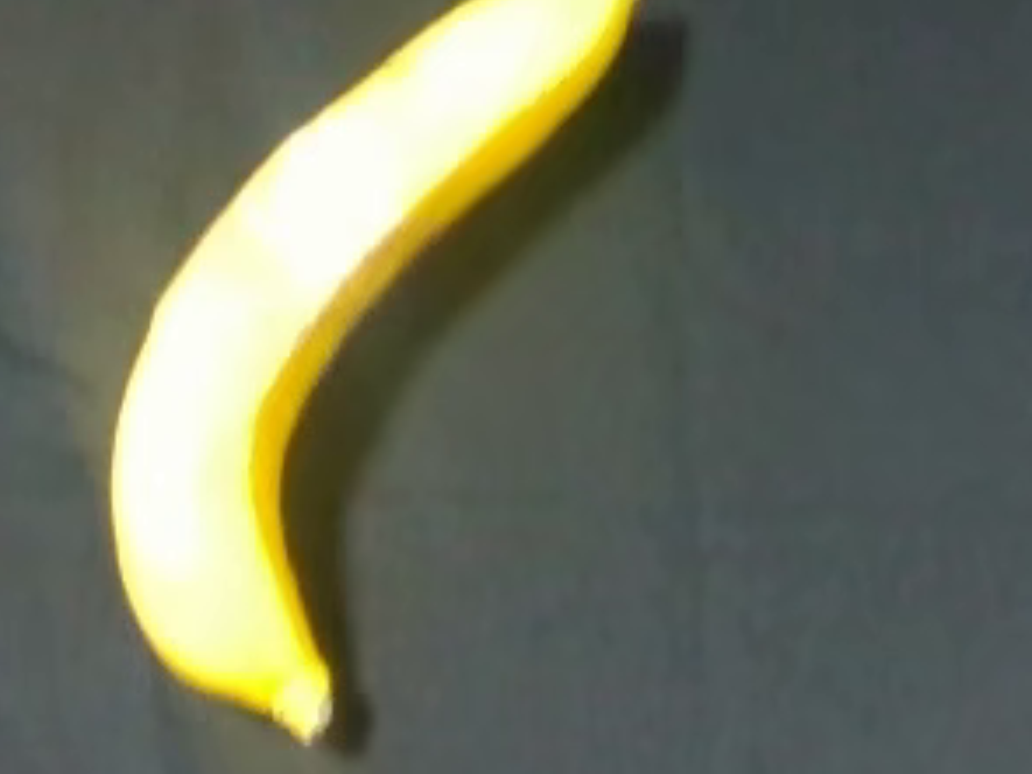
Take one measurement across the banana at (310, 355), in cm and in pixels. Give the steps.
Actual size ≈ 15.8 cm
Edges: (175, 670), (462, 4)
Size in the image = √((462 - 175)² + (670 - 4)²) = 725 px
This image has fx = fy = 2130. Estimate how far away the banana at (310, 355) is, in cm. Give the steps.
Distance = focal length · actual size / size in the image = 2130 · 15.8 / 725 = 46.4 cm
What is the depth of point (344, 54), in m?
0.502
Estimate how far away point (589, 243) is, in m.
0.478
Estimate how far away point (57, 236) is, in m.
0.487
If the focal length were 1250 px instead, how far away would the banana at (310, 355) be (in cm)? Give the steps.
Distance = focal length · actual size / size in the image = 1250 · 15.8 / 725 = 27.2 cm
